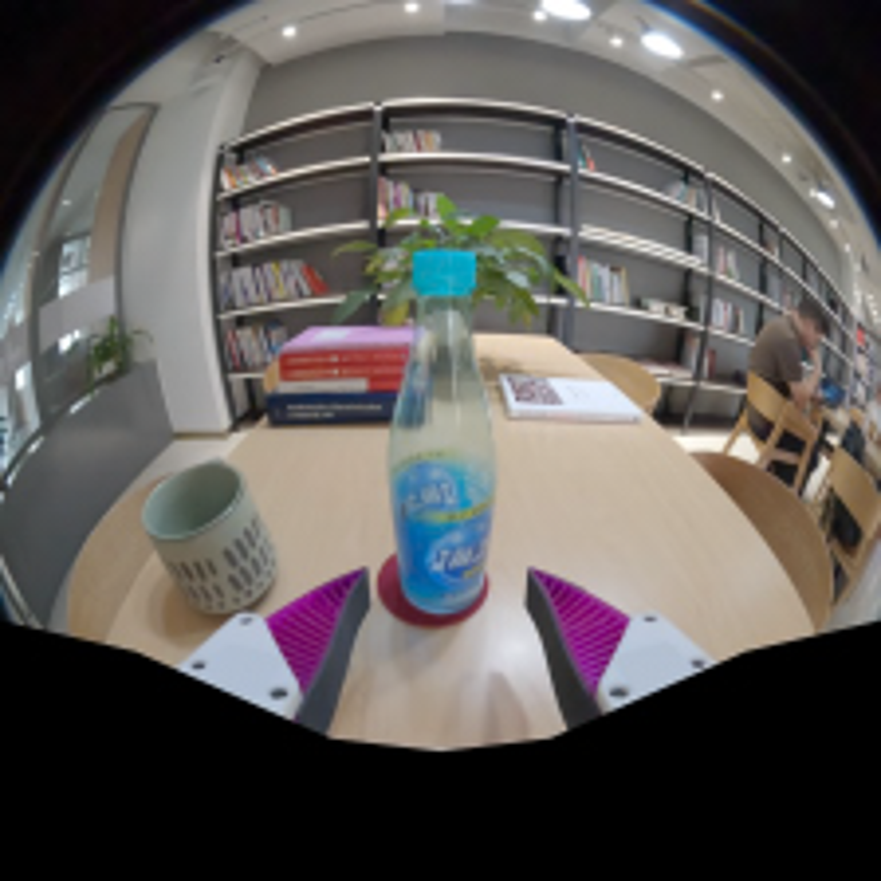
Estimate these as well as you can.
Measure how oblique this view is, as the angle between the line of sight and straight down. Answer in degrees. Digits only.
61
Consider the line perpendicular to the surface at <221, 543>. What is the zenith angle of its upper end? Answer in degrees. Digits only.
88
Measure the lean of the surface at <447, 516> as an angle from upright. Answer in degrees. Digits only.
3
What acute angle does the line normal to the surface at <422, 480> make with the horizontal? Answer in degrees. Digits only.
6
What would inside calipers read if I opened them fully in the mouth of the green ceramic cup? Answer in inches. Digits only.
3
